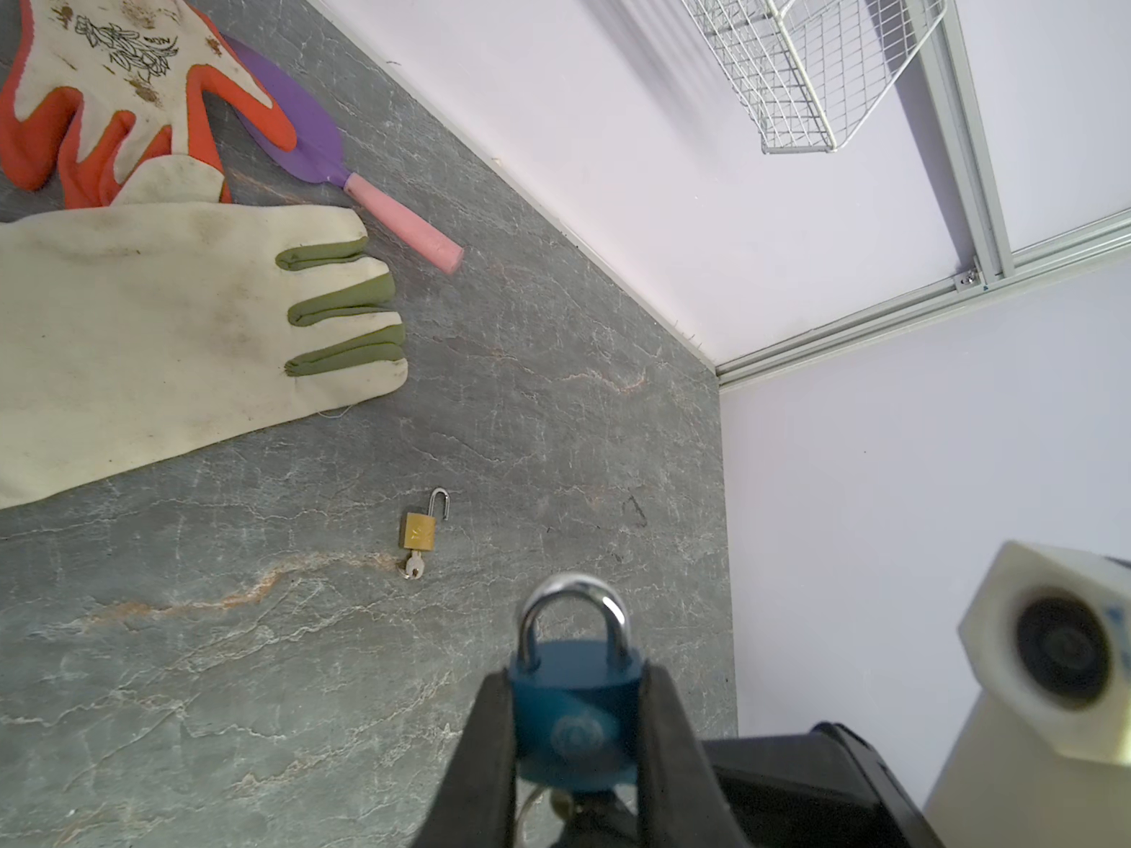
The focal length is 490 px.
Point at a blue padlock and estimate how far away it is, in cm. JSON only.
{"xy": [573, 679], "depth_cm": 8.8}
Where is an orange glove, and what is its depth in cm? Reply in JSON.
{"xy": [117, 70], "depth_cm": 28.4}
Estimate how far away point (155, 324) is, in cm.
27.8
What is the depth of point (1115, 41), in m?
0.431
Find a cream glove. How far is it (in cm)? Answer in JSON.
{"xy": [102, 340], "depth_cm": 25.9}
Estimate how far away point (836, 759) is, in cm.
12.6
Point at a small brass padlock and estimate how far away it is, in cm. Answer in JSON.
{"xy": [419, 524], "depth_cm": 36.6}
